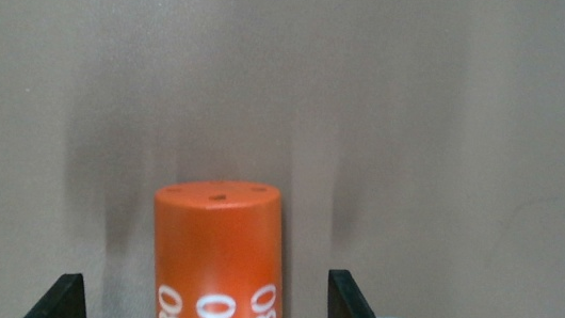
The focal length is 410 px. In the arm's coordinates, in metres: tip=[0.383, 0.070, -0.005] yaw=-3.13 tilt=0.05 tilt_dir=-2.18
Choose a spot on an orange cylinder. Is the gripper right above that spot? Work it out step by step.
Orange cylinder: pixel (219, 281)
Going straight down, the gripper lands at: (208, 281)
Error right in the image ≈ 0.004 m
Error up in the image ≈ 0.014 m
Image right, in the arm's axes = (cos(yaw), sin(yaw)) = (cos(-3.13), sin(-3.13)) = (-1.000, -0.012)
Image up, in the arm's axes = (-sin(yaw), cos(yaw)) = (0.012, -1.000)
Move = error right × image right + error up × image up = 0.004 × (-1.000, -0.012) + 0.014 × (0.012, -1.000) = (-0.004, -0.014) m
Goal = tip + move = (0.383, 0.070) + (-0.004, -0.014) = (0.379, 0.056) m
Length of the move = √((-0.004)² + (-0.014)²) = 0.015 m
Lined up (within 0.02 m)? 0.015 < 0.02, so yes
